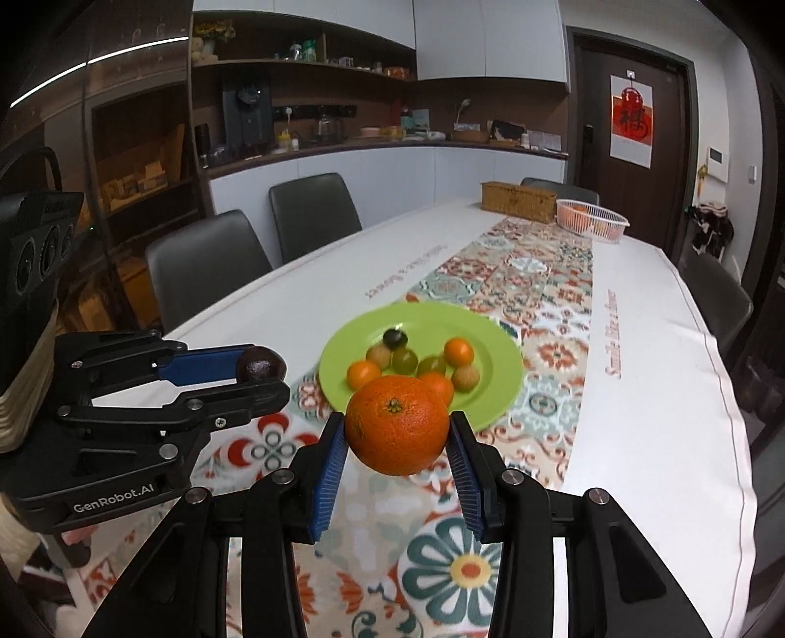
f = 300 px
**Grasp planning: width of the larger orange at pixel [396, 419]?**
Close to 1.5 in.

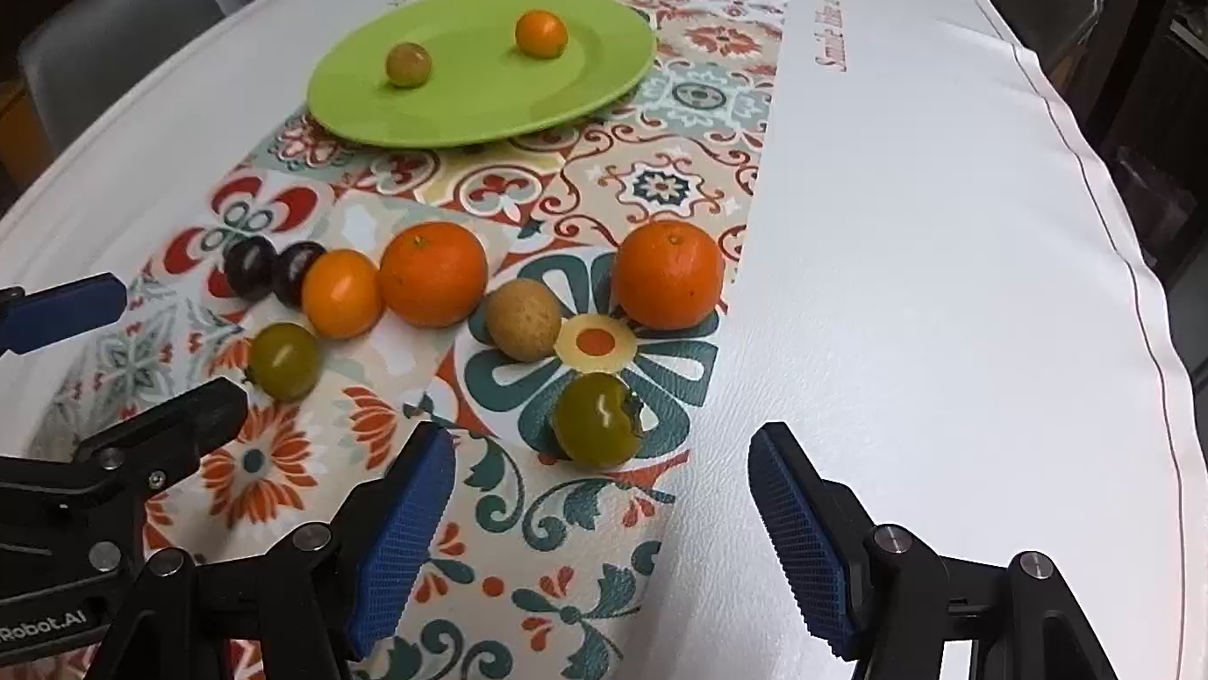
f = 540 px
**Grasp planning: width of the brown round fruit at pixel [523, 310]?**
Close to 1.0 in.

